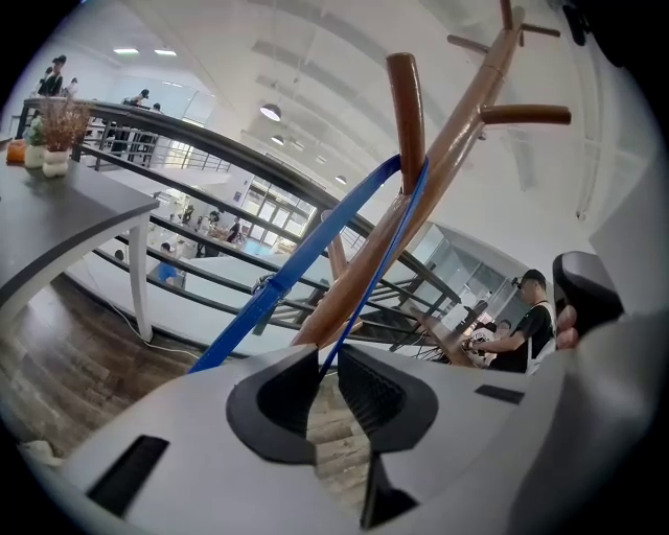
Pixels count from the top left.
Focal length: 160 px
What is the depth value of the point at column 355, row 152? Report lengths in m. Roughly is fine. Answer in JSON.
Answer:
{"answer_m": 4.8}
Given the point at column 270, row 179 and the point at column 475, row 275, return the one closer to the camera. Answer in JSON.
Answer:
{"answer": "point at column 270, row 179"}
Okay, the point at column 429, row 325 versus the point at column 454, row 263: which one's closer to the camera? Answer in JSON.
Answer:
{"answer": "point at column 429, row 325"}
